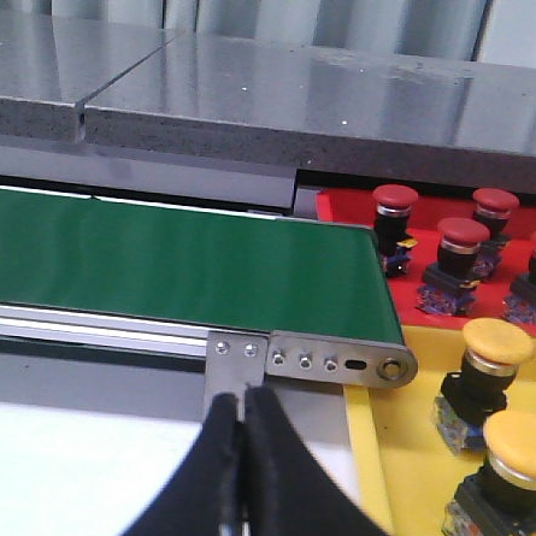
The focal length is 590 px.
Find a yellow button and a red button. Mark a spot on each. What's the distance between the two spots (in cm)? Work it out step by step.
Yellow button: pixel (529, 445), depth ≈ 25.3 cm
Red button: pixel (390, 195), depth ≈ 49.7 cm
Gap in the image plane ≈ 13.8 cm
Depth gap = 49.7 - 25.3 = 24.4 cm
Total distance = √(gap in the image plane² + depth gap²) = √(13.8² + 24.4²) = 28.0 cm
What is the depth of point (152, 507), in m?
0.075
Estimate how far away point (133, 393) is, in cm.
37.4
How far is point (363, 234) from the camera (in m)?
0.443
